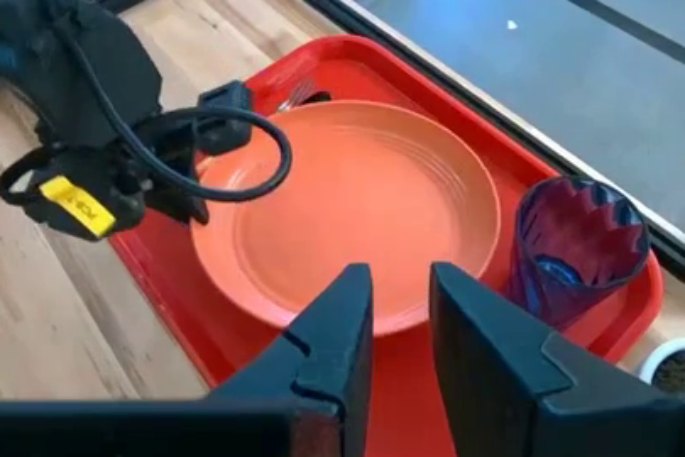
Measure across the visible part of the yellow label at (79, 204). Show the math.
Actual size ≈ 4.2 cm
Edges: (50, 181), (110, 228)
Size in the image = √((110 − 50)² + (228 − 181)²) = 76 px
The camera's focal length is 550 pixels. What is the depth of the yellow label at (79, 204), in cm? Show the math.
Depth = focal length × actual size ÷ size in the image = 550 × 4.2 ÷ 76 = 30.4 cm
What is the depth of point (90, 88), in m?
0.272
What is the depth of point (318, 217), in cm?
50.6
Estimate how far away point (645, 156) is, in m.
1.581
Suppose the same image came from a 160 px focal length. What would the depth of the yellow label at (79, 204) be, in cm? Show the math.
Depth = focal length × actual size ÷ size in the image = 160 × 4.2 ÷ 76 = 8.8 cm
